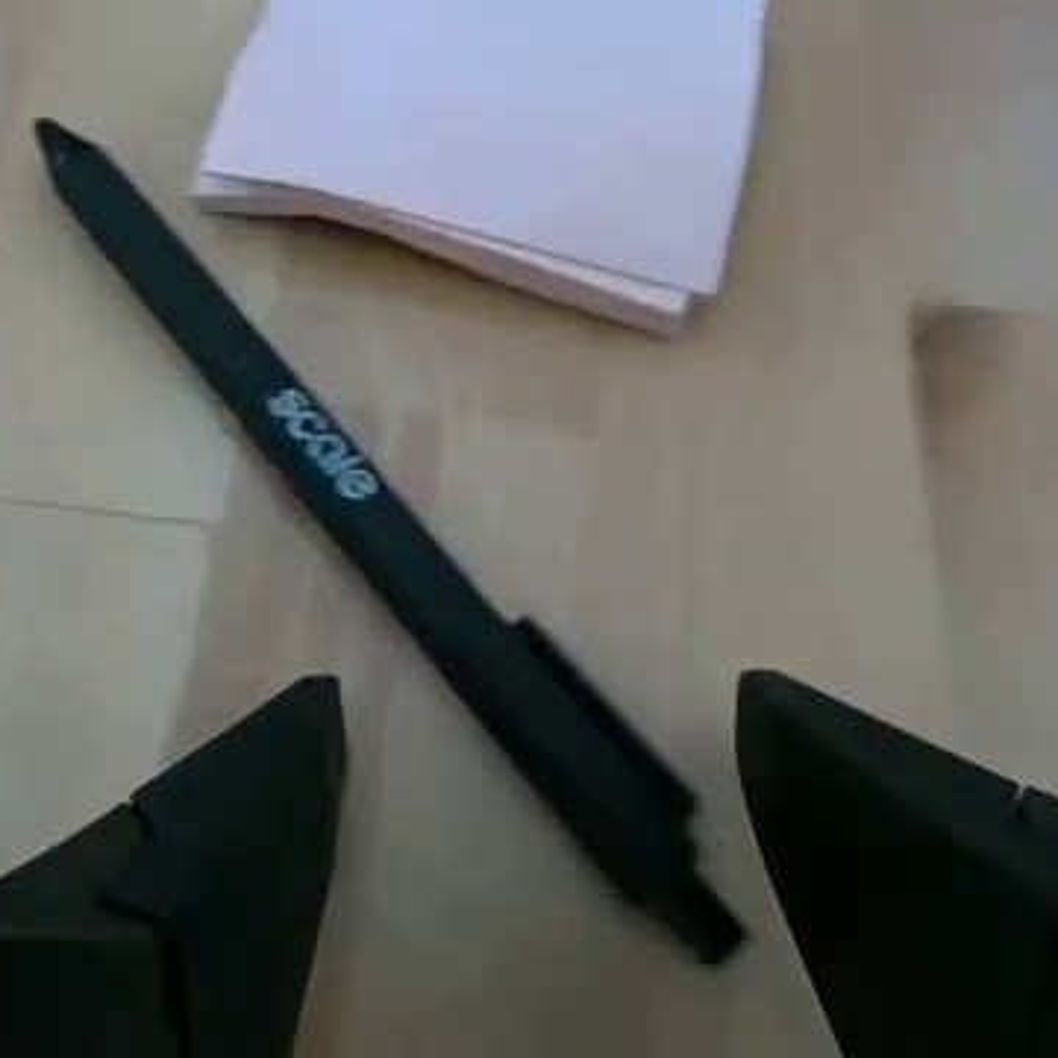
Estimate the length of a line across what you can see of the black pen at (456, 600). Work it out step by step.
Actual span ≈ 13.0 cm
Edges: (73, 133), (740, 947)
Apparent span = sqrt((740 - 73)^2 + (947 - 133)^2) = 1052 px
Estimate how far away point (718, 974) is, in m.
0.095
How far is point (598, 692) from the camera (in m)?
0.104
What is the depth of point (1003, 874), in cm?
6.2
